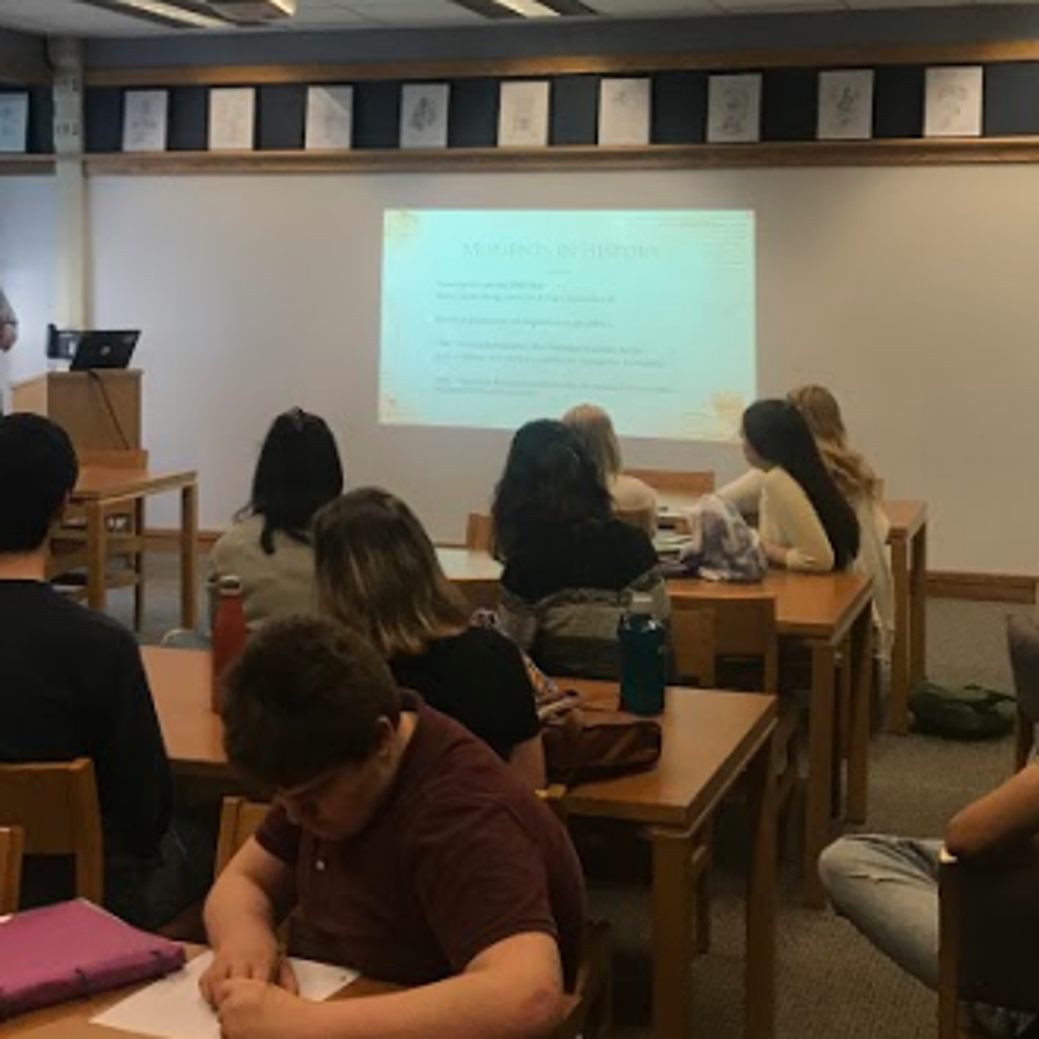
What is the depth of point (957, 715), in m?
6.28
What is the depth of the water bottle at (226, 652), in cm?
335.7
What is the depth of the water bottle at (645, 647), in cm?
346.1
